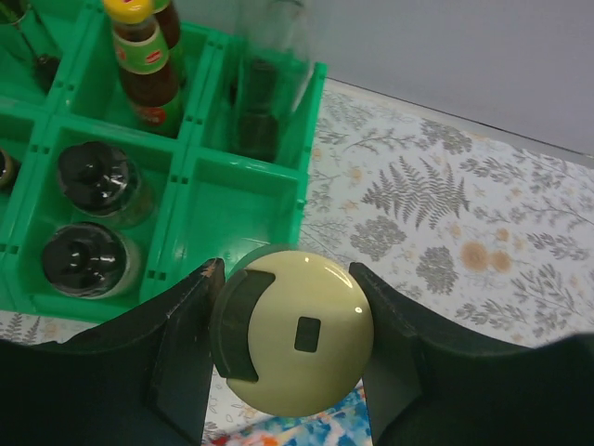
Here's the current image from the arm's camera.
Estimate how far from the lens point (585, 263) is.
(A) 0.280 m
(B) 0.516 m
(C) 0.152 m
(B)
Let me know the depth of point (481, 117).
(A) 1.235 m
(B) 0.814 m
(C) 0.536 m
(C)
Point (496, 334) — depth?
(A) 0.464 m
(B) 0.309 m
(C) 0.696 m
(A)
